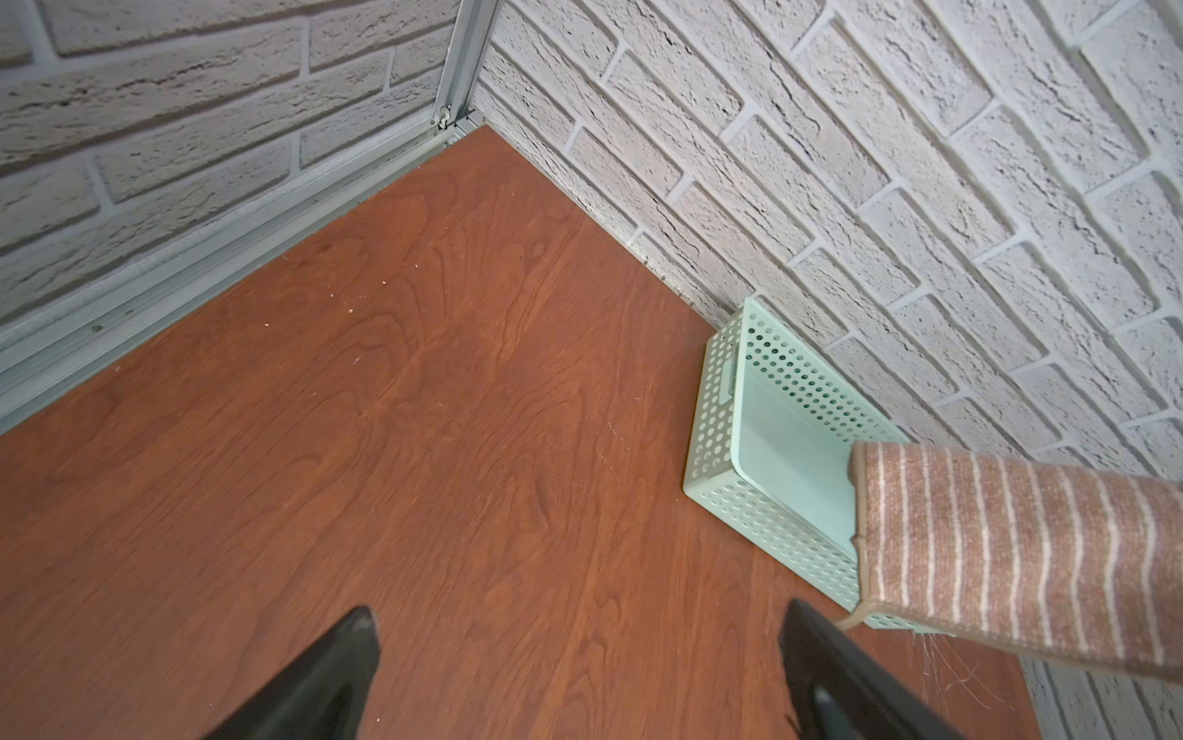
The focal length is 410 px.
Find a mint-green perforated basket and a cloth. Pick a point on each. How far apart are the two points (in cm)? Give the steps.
Mint-green perforated basket: pixel (782, 417), depth ~ 57.4 cm
Cloth: pixel (1029, 556), depth ~ 27.1 cm
Offset in the image plane ~ 6.0 cm
Depth offset = 57.4 - 27.1 = 30.3 cm
Total distance = sqrt(offset in the image plane**2 + depth offset**2) = sqrt(6.0**2 + 30.3**2) = 30.9 cm
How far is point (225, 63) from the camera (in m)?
0.262
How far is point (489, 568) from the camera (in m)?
0.299
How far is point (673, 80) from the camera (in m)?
0.463
